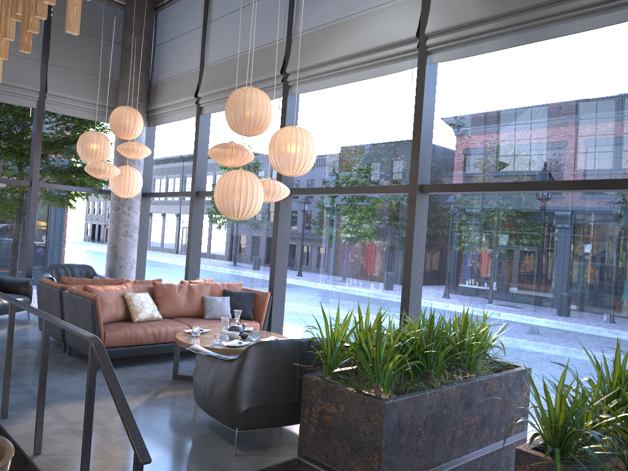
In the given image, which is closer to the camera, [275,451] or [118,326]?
[275,451]

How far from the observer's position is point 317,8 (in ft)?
21.2

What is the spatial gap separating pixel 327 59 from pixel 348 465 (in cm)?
447

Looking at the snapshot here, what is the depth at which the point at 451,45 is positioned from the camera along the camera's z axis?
5.05m

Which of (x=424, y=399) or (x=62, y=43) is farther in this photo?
(x=62, y=43)

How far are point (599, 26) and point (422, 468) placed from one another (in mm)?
3466

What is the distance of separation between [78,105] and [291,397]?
24.0 feet

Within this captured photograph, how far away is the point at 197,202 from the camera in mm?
8314

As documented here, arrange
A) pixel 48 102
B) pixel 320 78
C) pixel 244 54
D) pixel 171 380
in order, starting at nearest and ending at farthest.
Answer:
1. pixel 171 380
2. pixel 320 78
3. pixel 244 54
4. pixel 48 102

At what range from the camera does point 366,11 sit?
19.3ft

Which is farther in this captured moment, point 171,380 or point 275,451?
point 171,380

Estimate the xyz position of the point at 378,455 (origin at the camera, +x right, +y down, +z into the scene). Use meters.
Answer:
(0.37, 1.26, 3.10)

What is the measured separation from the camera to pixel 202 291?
6580 millimetres

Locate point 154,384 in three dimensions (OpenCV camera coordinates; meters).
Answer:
(-1.47, 1.37, 5.00)

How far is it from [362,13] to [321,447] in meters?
4.52

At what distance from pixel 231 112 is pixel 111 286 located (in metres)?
2.35

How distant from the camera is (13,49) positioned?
27.5 ft

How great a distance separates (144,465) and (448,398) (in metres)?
1.94

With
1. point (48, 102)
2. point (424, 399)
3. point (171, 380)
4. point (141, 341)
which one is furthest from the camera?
point (48, 102)

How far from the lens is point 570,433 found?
2.40 metres

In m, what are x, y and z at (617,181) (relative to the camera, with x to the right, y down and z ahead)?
(2.23, -0.40, 3.99)

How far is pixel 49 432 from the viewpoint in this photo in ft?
12.1

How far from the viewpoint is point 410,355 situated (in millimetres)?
3738
